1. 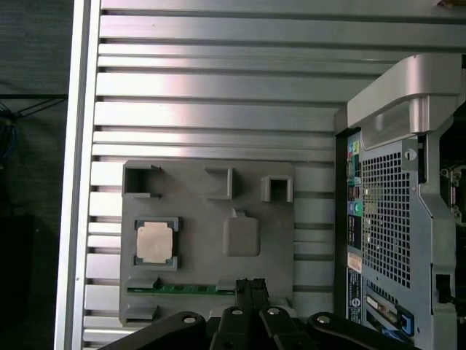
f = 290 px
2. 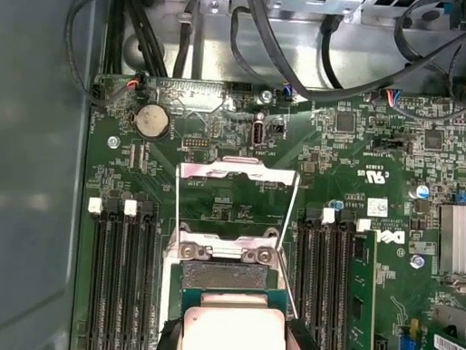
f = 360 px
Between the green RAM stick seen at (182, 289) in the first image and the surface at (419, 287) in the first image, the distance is 9.6 inches.
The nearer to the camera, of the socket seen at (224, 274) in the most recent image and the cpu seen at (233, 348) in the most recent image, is the cpu.
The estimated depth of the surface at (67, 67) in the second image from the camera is 7.5 inches.
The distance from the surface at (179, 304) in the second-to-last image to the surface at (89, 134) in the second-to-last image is 9.8 inches.
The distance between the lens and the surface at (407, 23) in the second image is 10.3 inches.
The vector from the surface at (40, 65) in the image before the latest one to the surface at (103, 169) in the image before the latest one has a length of 48.1 inches.
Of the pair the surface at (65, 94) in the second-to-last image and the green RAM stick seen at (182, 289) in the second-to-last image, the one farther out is the surface at (65, 94) in the second-to-last image.
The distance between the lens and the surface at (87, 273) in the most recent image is 8.3 inches.
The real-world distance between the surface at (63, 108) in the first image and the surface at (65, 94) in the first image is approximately 5.5 inches.
